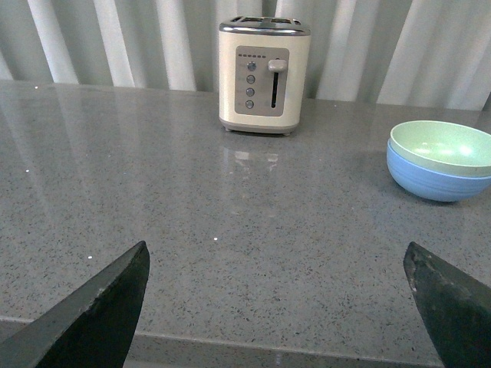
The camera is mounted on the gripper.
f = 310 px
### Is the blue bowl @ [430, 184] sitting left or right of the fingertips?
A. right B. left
A

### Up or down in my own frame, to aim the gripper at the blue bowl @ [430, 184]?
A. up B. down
B

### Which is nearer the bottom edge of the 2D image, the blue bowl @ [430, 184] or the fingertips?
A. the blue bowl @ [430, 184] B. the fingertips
B

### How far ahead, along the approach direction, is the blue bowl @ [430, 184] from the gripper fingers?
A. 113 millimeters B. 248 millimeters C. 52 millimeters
B

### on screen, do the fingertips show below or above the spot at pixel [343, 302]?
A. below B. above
B

